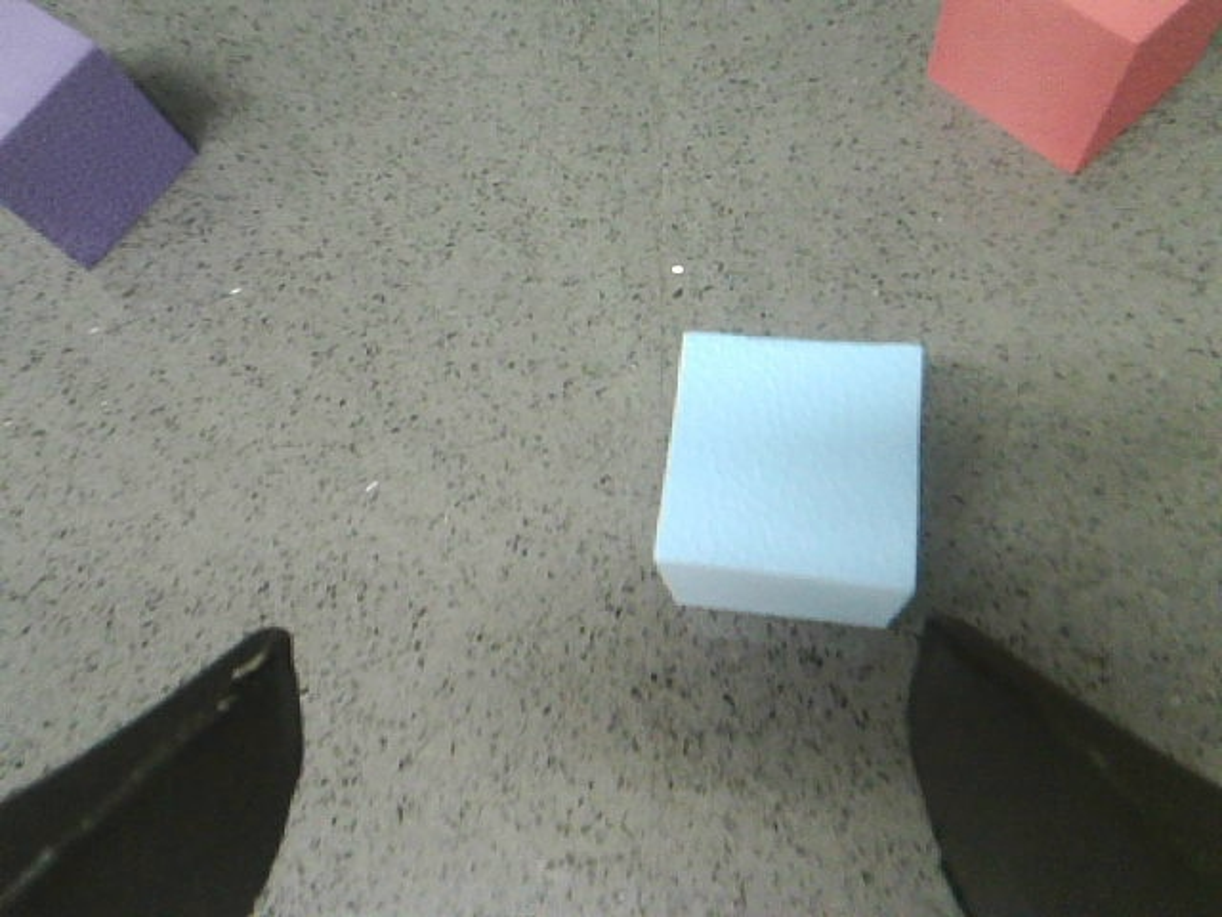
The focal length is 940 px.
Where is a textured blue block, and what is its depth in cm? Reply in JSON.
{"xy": [791, 491], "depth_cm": 22.2}
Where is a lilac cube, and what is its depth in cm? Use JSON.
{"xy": [90, 153], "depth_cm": 32.8}
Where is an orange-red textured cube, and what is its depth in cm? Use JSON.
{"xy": [1062, 71], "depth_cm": 27.6}
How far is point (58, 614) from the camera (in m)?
0.306
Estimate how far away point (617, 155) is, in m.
0.335
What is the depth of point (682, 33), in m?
0.350
